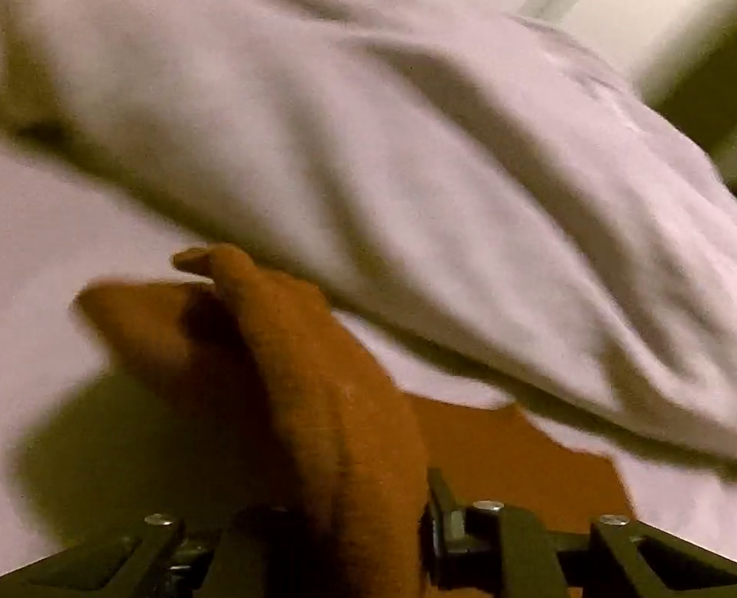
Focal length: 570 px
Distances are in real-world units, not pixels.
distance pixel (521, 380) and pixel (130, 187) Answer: 32.3 centimeters
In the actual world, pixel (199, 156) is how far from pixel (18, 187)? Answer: 12.2 centimeters
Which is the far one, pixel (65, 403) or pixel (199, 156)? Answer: pixel (199, 156)
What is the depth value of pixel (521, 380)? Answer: 43.2 centimeters
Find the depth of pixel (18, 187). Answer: 30.8 centimeters
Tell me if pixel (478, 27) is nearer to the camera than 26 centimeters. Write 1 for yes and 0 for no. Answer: 0
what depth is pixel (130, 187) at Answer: 35.8 centimeters
